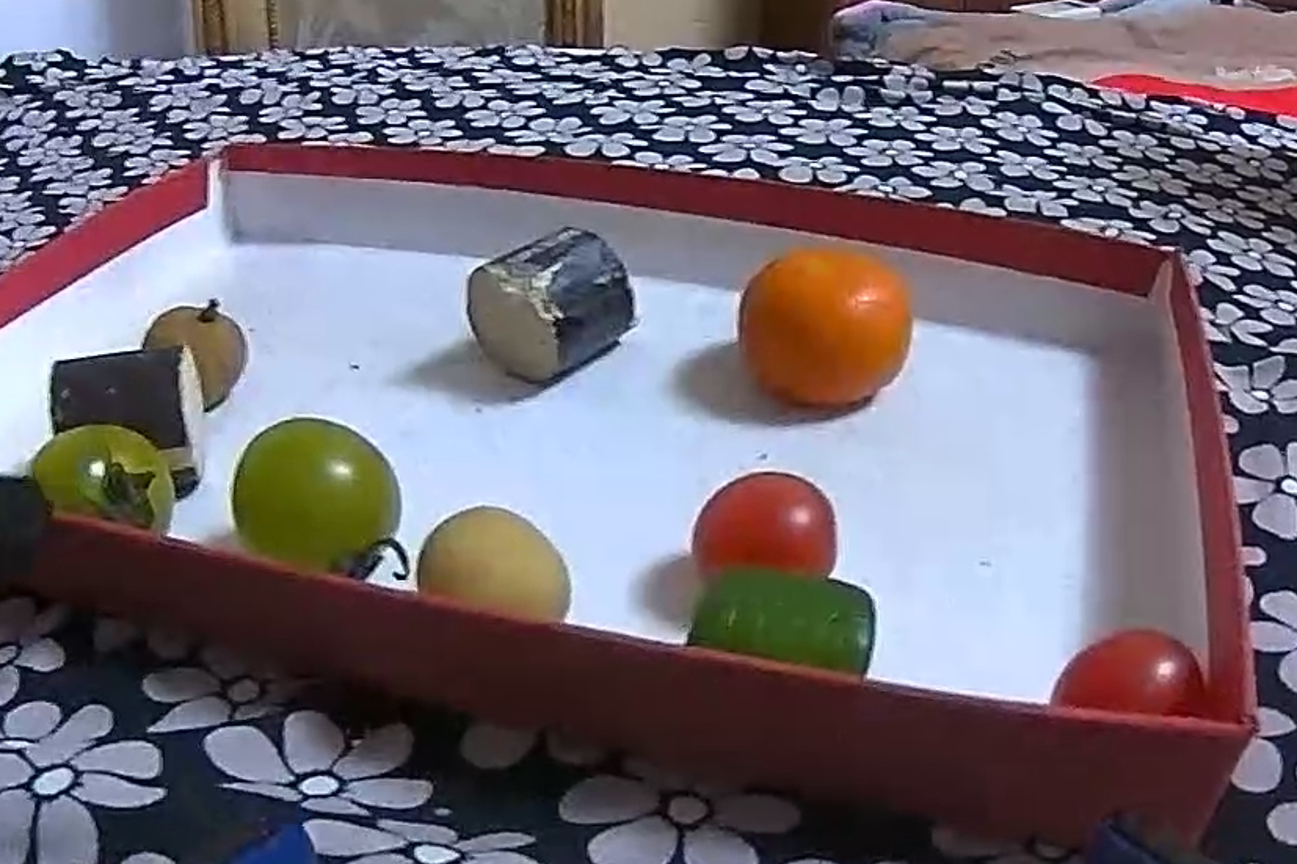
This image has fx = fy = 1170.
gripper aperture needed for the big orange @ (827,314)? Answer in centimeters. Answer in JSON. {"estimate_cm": 4.2}
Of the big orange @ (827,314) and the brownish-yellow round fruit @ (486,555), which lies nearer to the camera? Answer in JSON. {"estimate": "brownish-yellow round fruit"}
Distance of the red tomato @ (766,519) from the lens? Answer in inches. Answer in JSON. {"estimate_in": 8.6}
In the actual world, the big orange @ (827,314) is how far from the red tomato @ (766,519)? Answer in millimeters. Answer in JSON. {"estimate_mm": 78}
